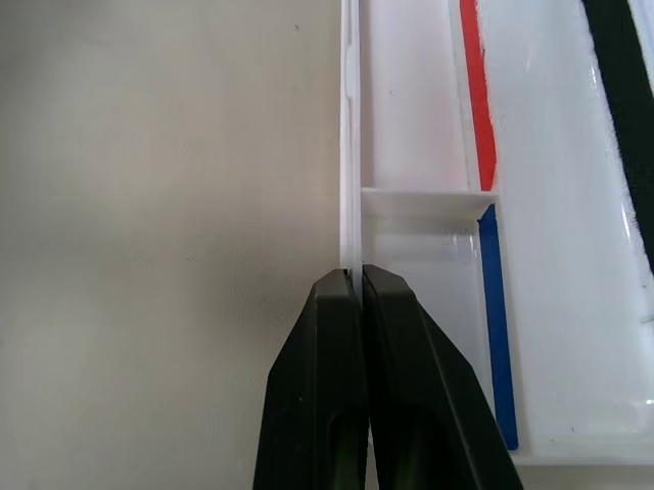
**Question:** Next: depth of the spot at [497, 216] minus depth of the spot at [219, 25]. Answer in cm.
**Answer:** -2.6

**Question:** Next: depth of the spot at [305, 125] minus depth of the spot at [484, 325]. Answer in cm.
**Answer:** 2.3

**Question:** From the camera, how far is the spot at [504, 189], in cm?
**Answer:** 11.0

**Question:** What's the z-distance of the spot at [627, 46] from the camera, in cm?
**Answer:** 11.0

